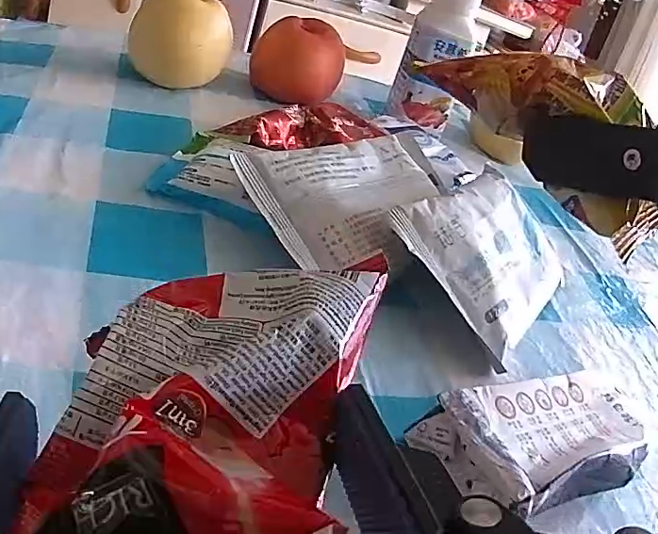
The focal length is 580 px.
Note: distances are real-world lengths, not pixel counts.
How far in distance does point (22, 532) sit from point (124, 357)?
0.04 metres

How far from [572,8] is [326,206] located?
1.73 m

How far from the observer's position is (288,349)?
0.12 metres

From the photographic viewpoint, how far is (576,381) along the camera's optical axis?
26.5 centimetres

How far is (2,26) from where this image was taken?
1.385 feet

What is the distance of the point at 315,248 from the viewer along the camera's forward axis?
277 mm

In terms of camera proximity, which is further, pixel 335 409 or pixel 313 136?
pixel 313 136

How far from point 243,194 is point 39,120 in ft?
0.48

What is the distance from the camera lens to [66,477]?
0.09 meters

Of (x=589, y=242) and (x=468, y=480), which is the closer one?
(x=468, y=480)

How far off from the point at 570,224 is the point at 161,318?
16.97 inches

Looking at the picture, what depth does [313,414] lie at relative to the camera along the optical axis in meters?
0.11

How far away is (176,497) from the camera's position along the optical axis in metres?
0.08

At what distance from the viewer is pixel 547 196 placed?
497 mm

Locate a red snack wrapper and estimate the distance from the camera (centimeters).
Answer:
(193,467), 8.6 centimeters

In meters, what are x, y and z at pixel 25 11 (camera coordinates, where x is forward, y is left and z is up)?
(1.290, 0.783, 0.701)

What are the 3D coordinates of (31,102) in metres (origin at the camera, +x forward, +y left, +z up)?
(0.334, 0.192, 0.111)
